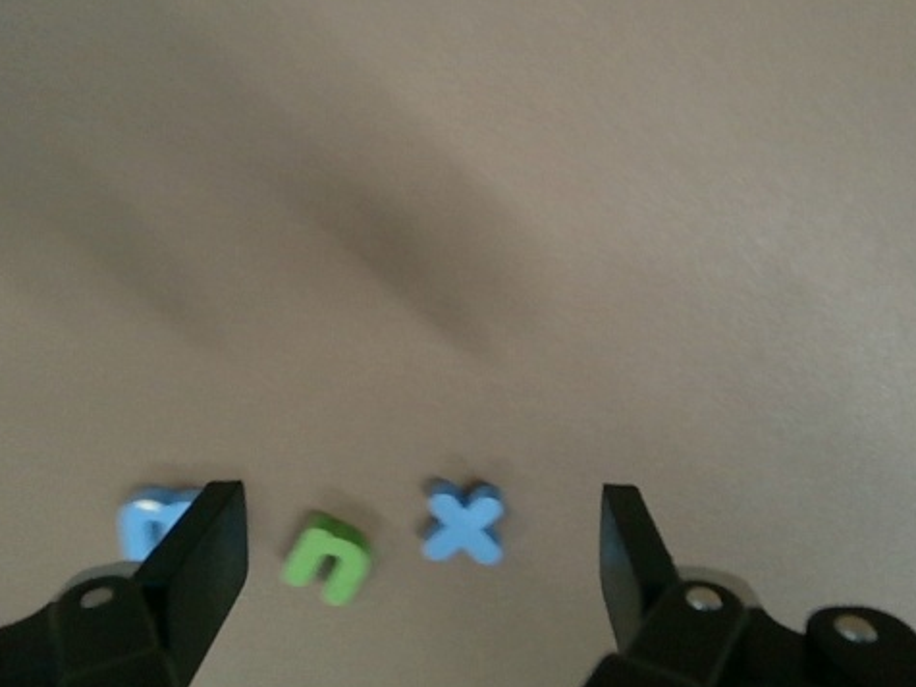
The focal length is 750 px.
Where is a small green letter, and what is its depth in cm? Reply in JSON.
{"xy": [328, 537], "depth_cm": 23.6}
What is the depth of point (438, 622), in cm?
25.2
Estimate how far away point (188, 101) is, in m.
0.212
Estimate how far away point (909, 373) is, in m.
0.225
